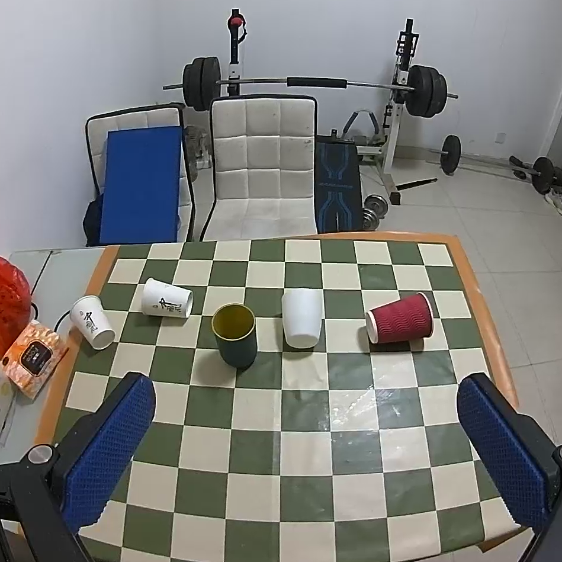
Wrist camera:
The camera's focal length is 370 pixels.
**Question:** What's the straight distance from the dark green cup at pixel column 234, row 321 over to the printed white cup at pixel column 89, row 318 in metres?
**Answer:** Close to 0.293 metres.

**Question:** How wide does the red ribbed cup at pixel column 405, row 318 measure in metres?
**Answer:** Approximately 0.075 metres.

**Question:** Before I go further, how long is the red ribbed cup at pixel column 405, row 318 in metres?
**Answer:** Somewhere around 0.122 metres.

